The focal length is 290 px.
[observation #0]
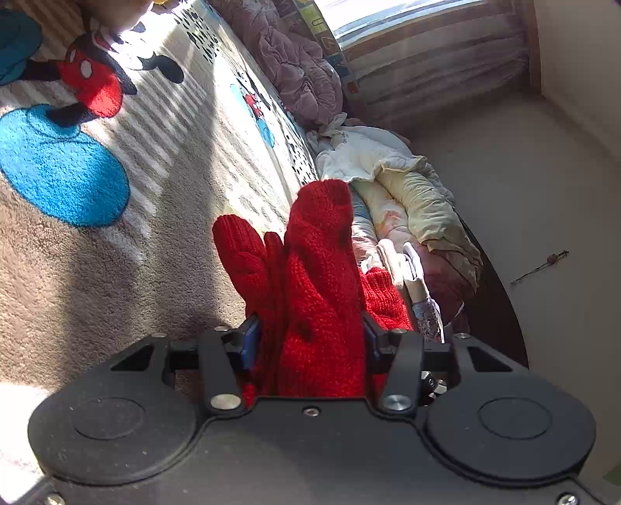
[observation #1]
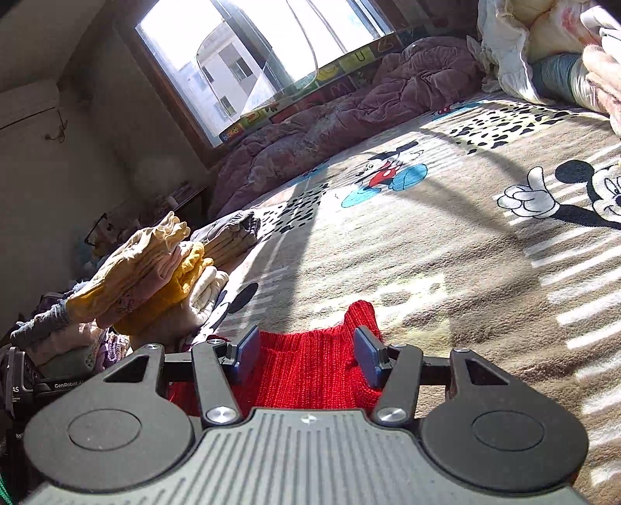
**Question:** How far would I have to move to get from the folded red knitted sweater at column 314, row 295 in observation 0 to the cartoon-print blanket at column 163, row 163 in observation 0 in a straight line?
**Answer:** About 20.0cm.

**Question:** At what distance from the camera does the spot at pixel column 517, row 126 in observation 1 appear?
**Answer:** About 41.1cm.

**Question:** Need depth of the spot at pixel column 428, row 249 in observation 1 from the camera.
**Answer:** About 29.2cm.

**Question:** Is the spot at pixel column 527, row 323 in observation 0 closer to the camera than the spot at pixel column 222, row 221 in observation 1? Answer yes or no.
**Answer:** No.

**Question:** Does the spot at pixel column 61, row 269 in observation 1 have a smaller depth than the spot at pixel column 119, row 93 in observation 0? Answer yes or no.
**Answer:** No.

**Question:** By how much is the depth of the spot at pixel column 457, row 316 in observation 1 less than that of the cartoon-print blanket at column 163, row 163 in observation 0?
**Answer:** 3.1cm.

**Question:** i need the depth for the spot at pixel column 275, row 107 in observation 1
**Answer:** About 148.0cm.

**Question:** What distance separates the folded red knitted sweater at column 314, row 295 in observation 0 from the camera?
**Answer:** About 12.5cm.

